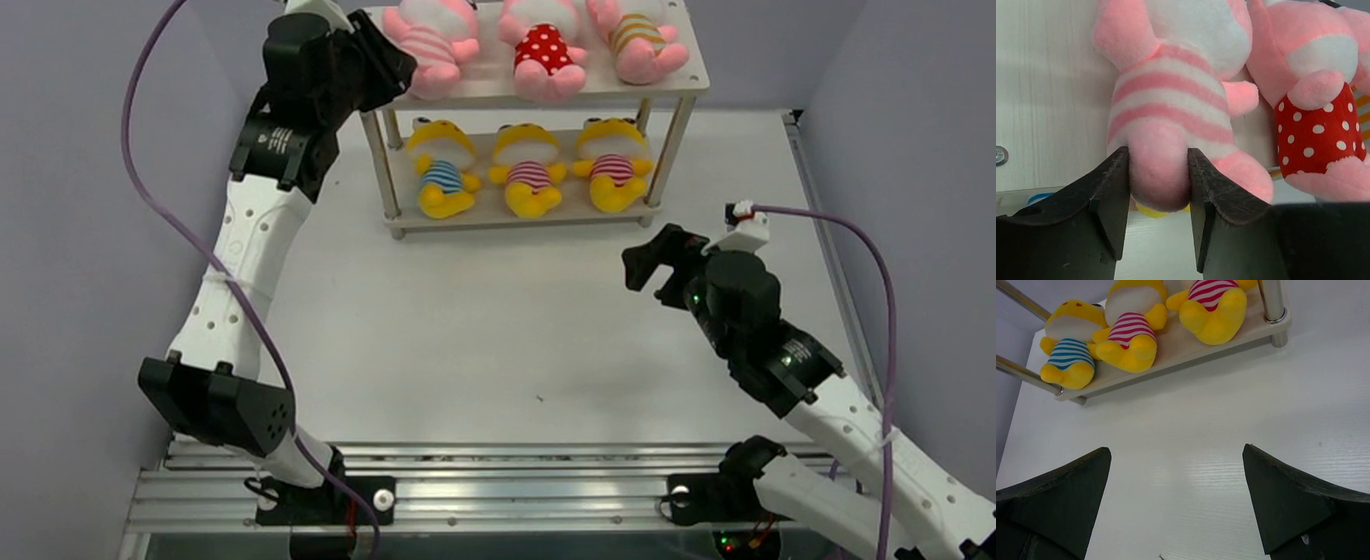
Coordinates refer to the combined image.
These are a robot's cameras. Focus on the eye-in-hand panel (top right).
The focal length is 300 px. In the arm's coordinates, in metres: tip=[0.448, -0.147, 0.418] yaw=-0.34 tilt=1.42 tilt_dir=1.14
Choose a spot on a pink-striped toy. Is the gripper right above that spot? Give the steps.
Pink-striped toy: at (1169, 60)
Going straight down, the gripper lands at: (1159, 152)
Error right in the picture ≈ -0.001 m
Error up in the picture ≈ 0.048 m
Picture right, in the arm's axes = (cos(yaw), sin(yaw)) = (cos(-0.34), sin(-0.34)) = (0.943, -0.333)
Picture up, in the arm's axes = (-sin(yaw), cos(yaw)) = (0.333, 0.943)
Move = error right × picture right + error up × picture up = -0.001 × (0.943, -0.333) + 0.048 × (0.333, 0.943) = (0.015, 0.046) m
New position = tip + move = (0.448, -0.147) + (0.015, 0.046) = (0.463, -0.101) m
Length of the move = √(0.015² + 0.046²) = 0.048 m
Lined up (within 0.02 m)? 0.048 ≥ 0.02, so no
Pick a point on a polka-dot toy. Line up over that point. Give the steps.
Polka-dot toy: at (1316, 130)
Going straight down, the gripper lands at: (1159, 152)
Error right in the picture ≈ 0.136 m
Error up in the picture ≈ 0.046 m
Picture right, in the arm's axes = (cos(yaw), sin(yaw)) = (cos(-0.34), sin(-0.34)) = (0.943, -0.333)
Picture up, in the arm's axes = (-sin(yaw), cos(yaw)) = (0.333, 0.943)
Move = error right × picture right + error up × picture up = 0.136 × (0.943, -0.333) + 0.046 × (0.333, 0.943) = (0.144, -0.002) m
New position = tip + move = (0.448, -0.147) + (0.144, -0.002) = (0.592, -0.149) m
Length of the move = √(0.144² + (-0.002)²) = 0.144 m
Lined up already (within 0.02 m)? 0.144 ≥ 0.02, so no
